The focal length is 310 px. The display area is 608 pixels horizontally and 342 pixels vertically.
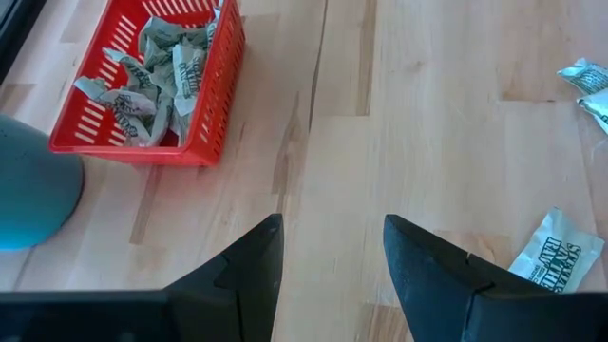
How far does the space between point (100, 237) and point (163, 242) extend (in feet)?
0.192

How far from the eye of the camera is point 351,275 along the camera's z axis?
0.628 ft

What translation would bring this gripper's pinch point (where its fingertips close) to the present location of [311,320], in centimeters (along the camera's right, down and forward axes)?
(-0.7, 7.0, 7.8)

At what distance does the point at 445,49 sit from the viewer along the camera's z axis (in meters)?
0.233

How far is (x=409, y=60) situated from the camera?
236 millimetres

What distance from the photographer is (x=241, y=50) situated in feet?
0.886

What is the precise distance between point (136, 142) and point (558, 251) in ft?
0.941

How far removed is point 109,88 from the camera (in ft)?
0.813

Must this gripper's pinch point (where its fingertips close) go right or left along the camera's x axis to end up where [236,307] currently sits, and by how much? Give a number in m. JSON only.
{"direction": "left", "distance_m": 0.023}

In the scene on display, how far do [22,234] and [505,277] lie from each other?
30.4 centimetres

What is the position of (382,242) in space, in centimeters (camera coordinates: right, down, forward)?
(4.8, 4.3, 19.4)

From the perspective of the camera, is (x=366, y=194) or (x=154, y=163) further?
(x=154, y=163)

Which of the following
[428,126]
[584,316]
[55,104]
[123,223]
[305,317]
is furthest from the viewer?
[55,104]

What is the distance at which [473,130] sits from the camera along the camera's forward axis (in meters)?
0.206

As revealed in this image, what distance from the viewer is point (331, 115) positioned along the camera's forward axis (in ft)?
0.768

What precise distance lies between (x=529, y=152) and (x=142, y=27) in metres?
0.322

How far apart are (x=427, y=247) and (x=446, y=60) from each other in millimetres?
197

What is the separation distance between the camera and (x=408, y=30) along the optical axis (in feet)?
0.807

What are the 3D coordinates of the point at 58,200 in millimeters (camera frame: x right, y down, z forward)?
(-195, 21, 239)

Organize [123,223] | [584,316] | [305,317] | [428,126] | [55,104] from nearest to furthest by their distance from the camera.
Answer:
[584,316]
[305,317]
[428,126]
[123,223]
[55,104]

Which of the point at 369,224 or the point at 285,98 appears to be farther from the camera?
the point at 285,98

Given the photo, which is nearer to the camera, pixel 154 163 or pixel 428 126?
pixel 428 126

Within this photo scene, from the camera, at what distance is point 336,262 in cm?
19.6

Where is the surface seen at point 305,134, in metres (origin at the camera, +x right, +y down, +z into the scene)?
(-0.001, -0.030, 0.234)

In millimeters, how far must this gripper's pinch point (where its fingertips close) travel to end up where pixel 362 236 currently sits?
95

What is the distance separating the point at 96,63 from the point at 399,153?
0.241 meters

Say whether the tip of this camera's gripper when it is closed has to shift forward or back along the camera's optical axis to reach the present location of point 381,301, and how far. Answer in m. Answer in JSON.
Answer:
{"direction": "forward", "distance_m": 0.073}
